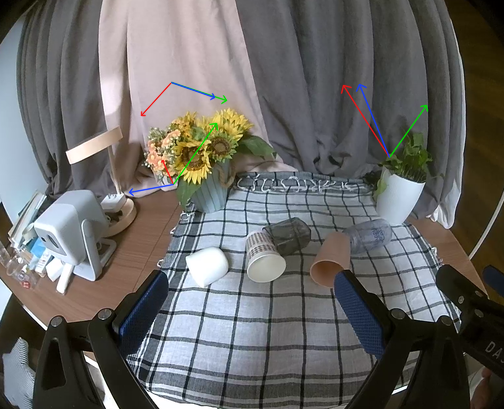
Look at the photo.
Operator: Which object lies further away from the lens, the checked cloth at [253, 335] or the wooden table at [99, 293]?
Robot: The wooden table is more distant.
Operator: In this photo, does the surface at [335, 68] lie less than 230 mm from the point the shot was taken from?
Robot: No.
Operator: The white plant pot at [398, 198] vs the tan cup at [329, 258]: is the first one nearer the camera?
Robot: No.
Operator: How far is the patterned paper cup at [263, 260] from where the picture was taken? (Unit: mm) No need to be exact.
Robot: It's roughly 346 mm from the lens.
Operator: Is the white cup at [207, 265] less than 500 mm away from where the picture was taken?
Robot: Yes.
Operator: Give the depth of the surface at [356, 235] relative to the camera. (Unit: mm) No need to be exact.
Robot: About 388 mm from the camera.
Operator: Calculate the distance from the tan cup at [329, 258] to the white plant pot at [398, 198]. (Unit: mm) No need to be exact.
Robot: approx 308 mm
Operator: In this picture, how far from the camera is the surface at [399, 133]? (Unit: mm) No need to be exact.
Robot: The depth is 473 mm.
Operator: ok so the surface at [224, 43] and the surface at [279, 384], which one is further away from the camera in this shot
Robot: That's the surface at [224, 43].
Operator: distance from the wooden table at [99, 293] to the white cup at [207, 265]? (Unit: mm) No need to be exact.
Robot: Estimated: 284 mm.
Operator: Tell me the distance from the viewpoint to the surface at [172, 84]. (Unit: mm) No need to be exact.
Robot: Its depth is about 459 mm.
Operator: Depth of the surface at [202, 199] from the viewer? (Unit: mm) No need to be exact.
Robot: 538 mm from the camera.
